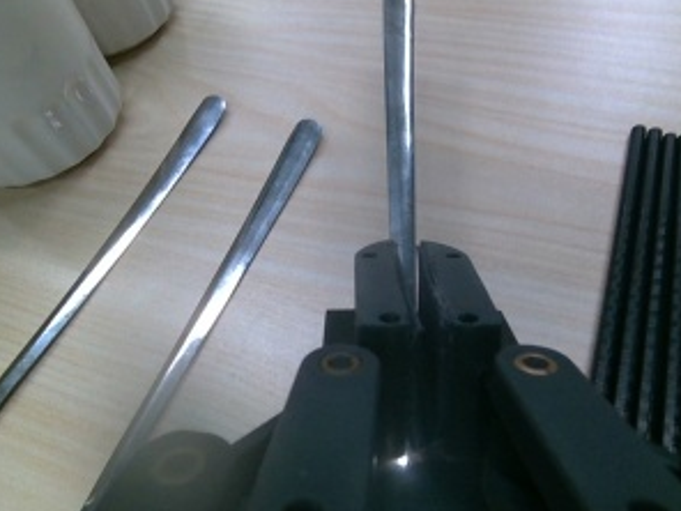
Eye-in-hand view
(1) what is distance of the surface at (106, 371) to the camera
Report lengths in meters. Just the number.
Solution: 0.140
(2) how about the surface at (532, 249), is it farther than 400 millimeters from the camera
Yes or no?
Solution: no
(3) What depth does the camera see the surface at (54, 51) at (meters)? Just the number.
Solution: 0.150
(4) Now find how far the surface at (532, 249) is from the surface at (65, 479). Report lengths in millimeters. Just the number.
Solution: 139
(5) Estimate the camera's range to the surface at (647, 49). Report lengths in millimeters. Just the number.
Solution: 182
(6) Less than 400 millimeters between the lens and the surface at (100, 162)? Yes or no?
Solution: yes
